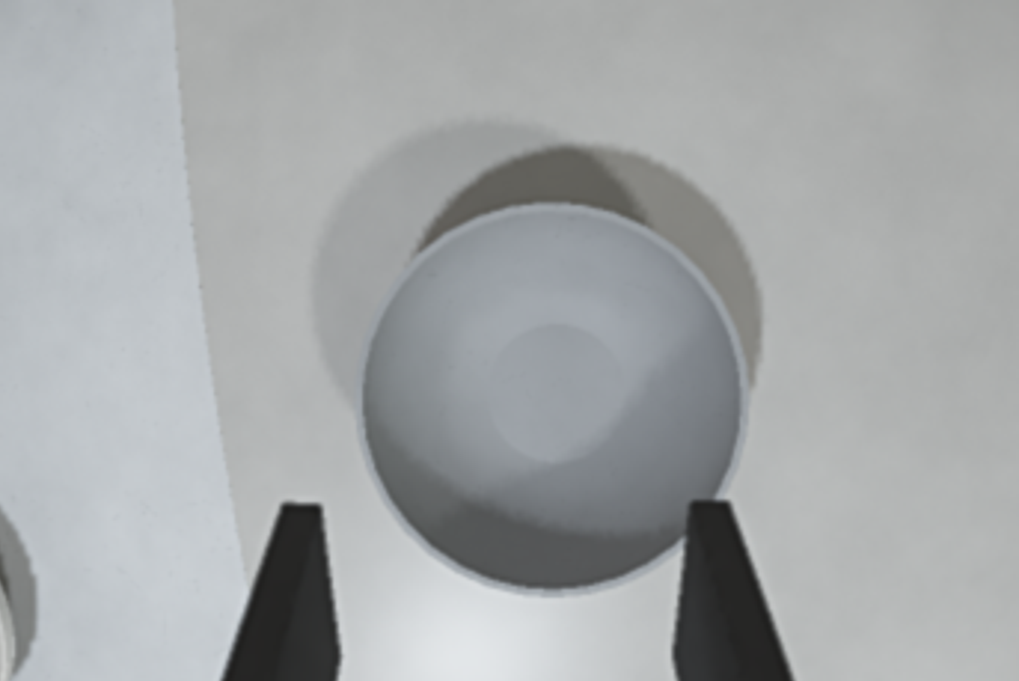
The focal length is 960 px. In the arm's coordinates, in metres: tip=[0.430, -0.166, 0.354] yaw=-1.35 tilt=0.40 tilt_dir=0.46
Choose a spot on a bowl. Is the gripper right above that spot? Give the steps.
Bowl: at (551, 399)
Going straight down, the gripper lands at: (578, 383)
Gap right in the picture ≈ -0.012 m
Gap up in the picture ≈ -0.007 m
Picture right, in the arm's axes = (cos(yaw), sin(yaw)) = (cos(-1.35), sin(-1.35)) = (0.219, -0.976)
Picture up, in the arm's axes = (-sin(yaw), cos(yaw)) = (0.976, 0.219)
Move = gap right * picture right + gap up * picture up = -0.012 * (0.219, -0.976) + (-0.007) * (0.976, 0.219) = (-0.009, 0.010) m
Goal = tip + move = (0.430, -0.166) + (-0.009, 0.010) = (0.421, -0.156) m
Length of the move = sqrt((-0.009)^2 + 0.010^2) = 0.013 m
Lined up (within 0.02 m)? 0.013 < 0.02, so yes
